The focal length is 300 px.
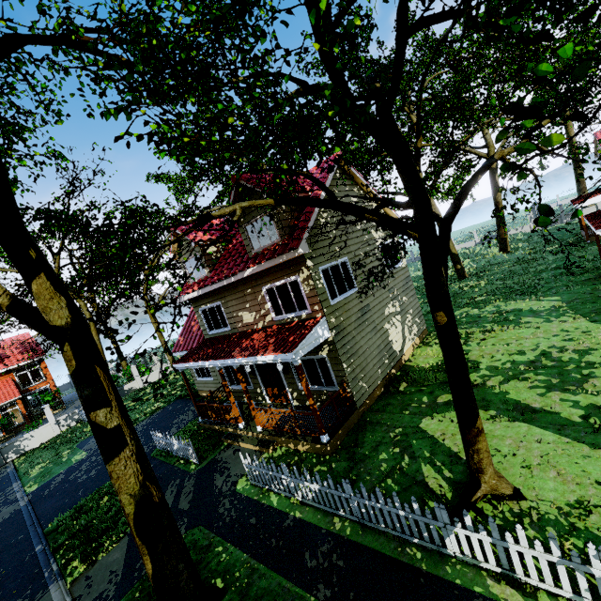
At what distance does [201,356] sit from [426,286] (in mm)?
10202

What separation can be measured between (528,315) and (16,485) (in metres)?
28.0

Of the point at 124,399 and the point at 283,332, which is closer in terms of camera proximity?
the point at 283,332

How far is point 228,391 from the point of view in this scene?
1212cm

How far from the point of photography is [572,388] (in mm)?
8406

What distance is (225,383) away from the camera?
1209 centimetres

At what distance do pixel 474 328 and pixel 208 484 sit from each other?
13548 mm

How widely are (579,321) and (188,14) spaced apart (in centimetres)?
1603

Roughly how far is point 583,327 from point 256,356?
12.3 meters

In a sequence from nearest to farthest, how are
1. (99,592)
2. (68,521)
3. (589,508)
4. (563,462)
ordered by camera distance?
(589,508)
(563,462)
(99,592)
(68,521)

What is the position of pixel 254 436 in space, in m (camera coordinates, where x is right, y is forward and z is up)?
(-1.79, 11.60, -5.24)

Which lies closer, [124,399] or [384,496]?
[384,496]

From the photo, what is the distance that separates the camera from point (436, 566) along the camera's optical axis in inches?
211

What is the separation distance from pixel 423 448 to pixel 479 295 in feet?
48.5

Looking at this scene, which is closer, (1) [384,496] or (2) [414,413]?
(1) [384,496]

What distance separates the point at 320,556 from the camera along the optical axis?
629 centimetres

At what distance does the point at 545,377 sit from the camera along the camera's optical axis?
30.4ft

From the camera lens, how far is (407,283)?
15672 mm

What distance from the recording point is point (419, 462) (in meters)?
7.71

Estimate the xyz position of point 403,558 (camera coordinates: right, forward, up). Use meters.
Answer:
(1.95, 5.69, -4.88)

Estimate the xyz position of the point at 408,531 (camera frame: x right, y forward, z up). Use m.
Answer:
(2.12, 5.87, -4.52)

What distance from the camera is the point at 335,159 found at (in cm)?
374

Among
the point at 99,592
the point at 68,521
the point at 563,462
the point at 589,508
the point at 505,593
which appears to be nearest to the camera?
the point at 505,593
